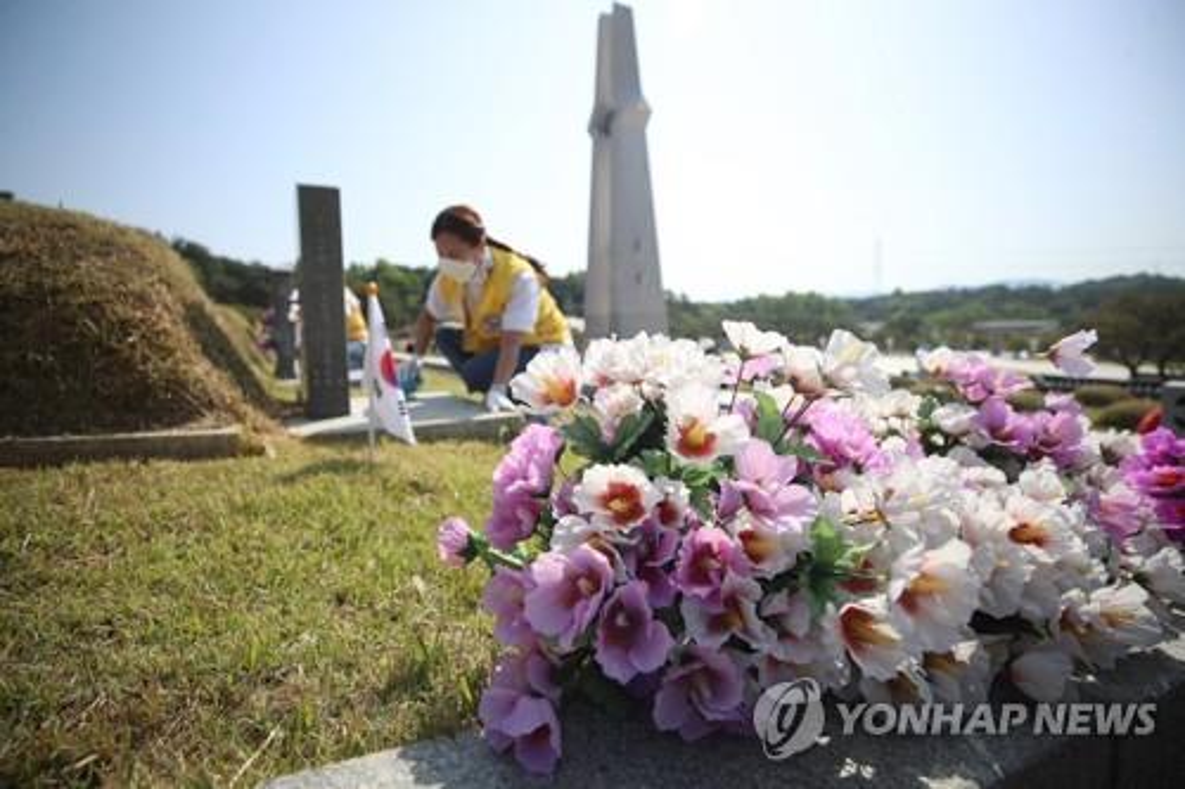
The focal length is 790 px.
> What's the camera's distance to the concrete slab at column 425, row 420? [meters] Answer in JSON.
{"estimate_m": 3.1}
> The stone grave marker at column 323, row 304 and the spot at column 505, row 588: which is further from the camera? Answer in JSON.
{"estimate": "stone grave marker at column 323, row 304"}
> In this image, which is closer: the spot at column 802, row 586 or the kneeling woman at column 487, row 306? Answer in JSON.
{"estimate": "spot at column 802, row 586"}
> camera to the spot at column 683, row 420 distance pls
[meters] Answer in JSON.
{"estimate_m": 1.0}
